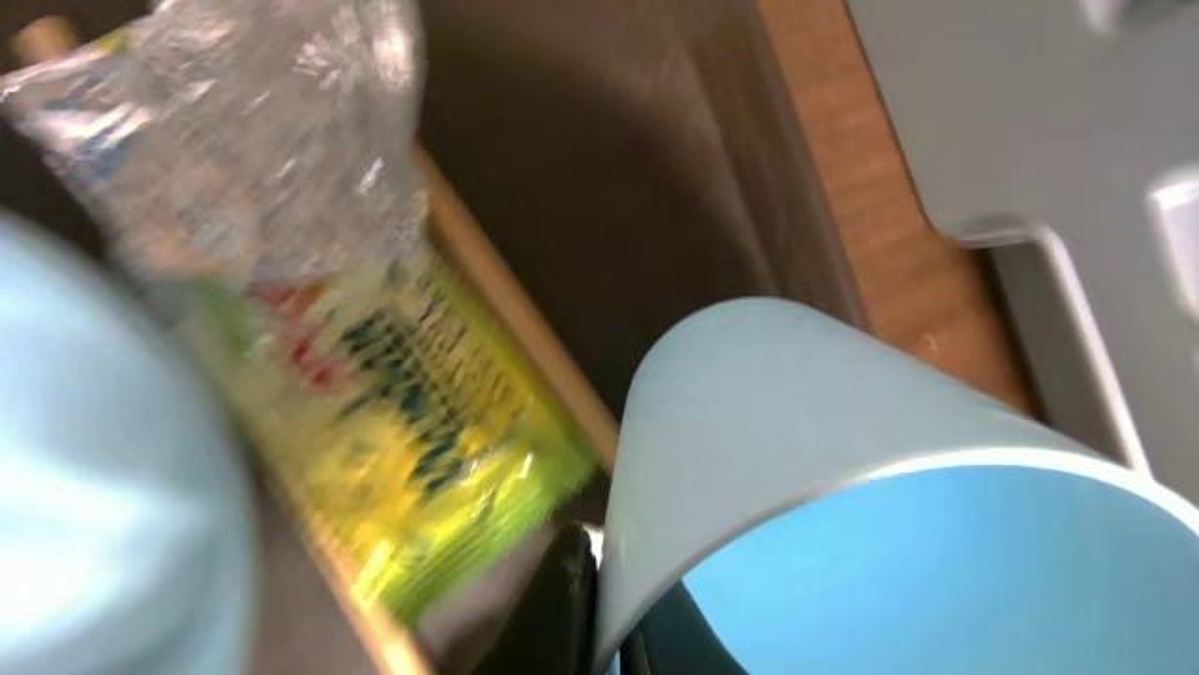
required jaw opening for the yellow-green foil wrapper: 5.5 cm
